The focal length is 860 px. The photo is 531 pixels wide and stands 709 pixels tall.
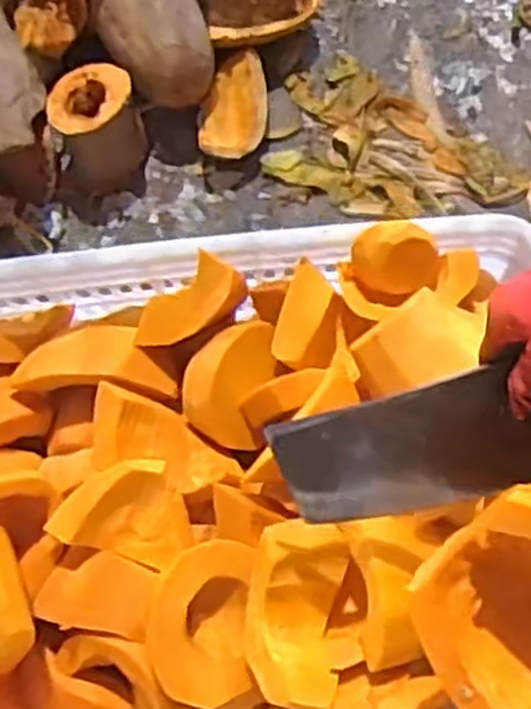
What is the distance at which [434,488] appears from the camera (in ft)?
1.655

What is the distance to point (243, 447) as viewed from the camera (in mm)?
626

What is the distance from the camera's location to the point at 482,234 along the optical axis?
62.3 centimetres

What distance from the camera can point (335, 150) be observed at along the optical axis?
1219 mm

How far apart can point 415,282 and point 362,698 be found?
0.279 m

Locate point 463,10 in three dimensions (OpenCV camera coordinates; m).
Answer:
(0.307, -0.535, 1.280)

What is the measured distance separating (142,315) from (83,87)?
2.023 ft

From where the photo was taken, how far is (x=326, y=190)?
1205mm

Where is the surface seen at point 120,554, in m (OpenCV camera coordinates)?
(-0.095, 0.132, 0.597)

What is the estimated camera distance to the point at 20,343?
0.657 meters

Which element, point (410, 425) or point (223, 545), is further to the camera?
point (223, 545)

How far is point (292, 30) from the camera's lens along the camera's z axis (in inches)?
48.70

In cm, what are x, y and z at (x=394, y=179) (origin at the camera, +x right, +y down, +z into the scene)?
(18.4, -25.0, 120.5)

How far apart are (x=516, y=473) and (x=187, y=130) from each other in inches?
34.77

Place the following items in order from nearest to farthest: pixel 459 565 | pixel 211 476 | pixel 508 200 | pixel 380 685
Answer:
pixel 459 565, pixel 380 685, pixel 211 476, pixel 508 200

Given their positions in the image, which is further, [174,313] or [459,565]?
[174,313]

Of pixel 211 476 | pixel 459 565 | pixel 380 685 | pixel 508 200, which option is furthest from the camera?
pixel 508 200

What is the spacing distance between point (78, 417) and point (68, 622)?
0.148 metres

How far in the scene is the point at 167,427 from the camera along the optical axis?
0.623 meters

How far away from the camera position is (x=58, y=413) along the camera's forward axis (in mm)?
658

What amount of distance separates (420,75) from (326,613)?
92.0 cm

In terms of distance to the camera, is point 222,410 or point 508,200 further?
point 508,200

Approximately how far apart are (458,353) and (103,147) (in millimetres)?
772
